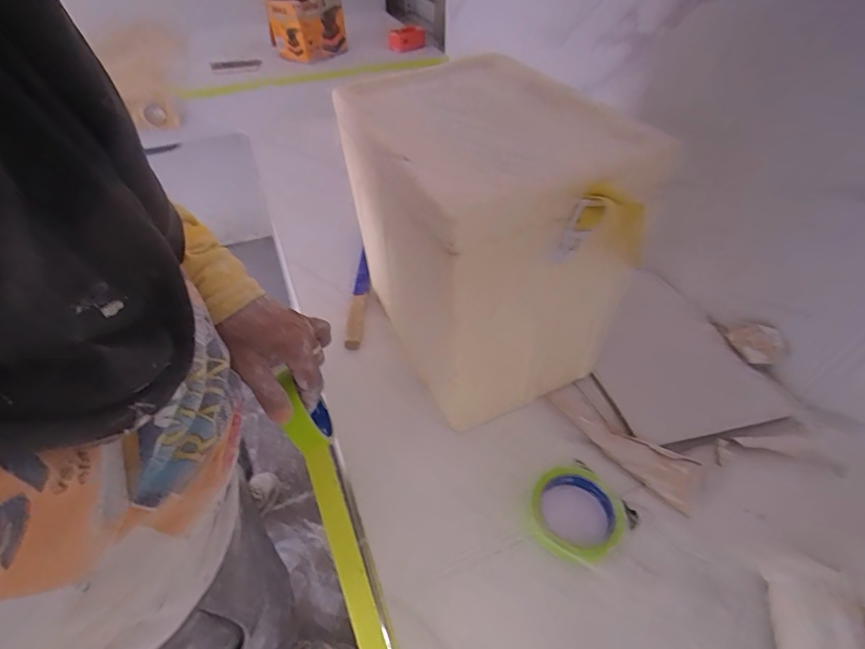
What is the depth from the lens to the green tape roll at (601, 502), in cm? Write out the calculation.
Edge pixels: (529, 512), (626, 513)
Actual size across the view ≈ 10.6 cm
Size in pixels = √((626 - 529)² + (513 - 512)²) = 97 px
Focal length ≈ 450 px
Depth = focal length · actual size / size in pixels = 450 · 10.6 / 97 = 49.2 cm
